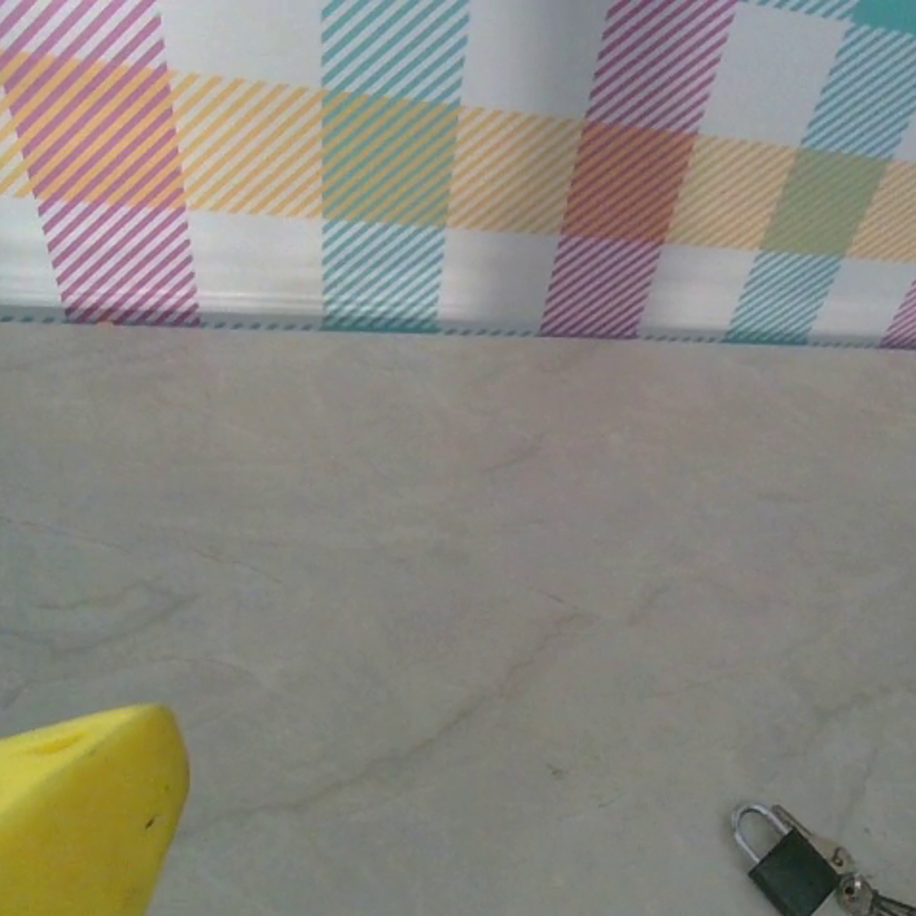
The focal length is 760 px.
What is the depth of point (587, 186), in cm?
55.8
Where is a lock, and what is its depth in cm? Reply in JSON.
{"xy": [794, 876], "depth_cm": 32.6}
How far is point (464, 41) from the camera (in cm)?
47.2
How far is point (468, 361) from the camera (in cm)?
57.1
